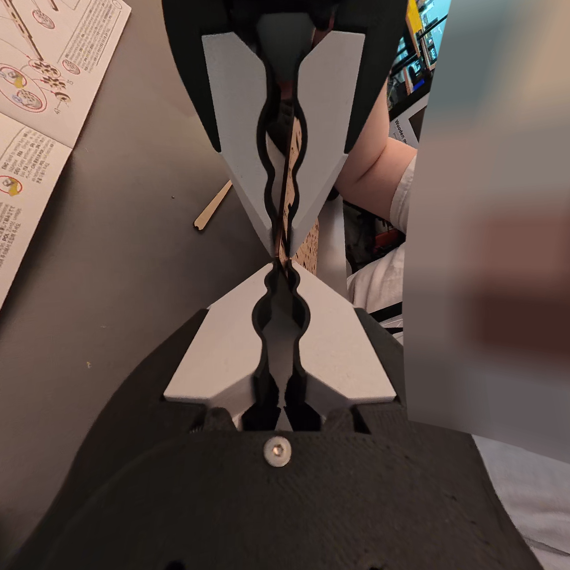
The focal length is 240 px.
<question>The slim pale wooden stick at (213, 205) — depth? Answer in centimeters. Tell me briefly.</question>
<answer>I'd estimate 21.8 cm.</answer>
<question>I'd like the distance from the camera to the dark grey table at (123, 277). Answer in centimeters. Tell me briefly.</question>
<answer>Depth: 15.5 cm.</answer>
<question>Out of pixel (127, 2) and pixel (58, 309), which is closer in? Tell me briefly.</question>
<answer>Pixel (58, 309) is nearer.</answer>
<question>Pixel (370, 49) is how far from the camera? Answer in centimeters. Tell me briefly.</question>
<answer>Pixel (370, 49) sits about 9.3 cm away.</answer>
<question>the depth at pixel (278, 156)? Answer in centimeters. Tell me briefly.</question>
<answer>About 31.9 cm.</answer>
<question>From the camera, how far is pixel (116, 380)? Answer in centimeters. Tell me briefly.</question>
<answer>I'd say 14.1 cm.</answer>
